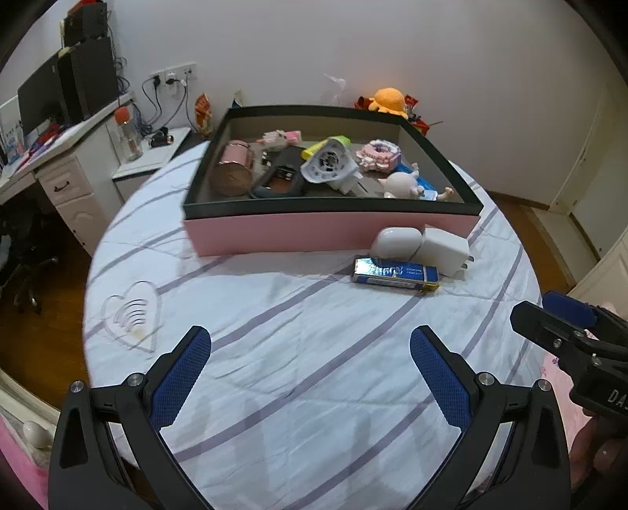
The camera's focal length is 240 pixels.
Q: Which side of the bed cover at (298, 337) is the charger at (446, 249) on in the image, left or right?
A: Right.
Q: When the charger at (446, 249) is moved to the bed cover at (298, 337), is the motion up or down in the image?
A: Down.
Q: The charger at (446, 249): which way does the box at (330, 234) have to move to get there, right or left?
A: Right.
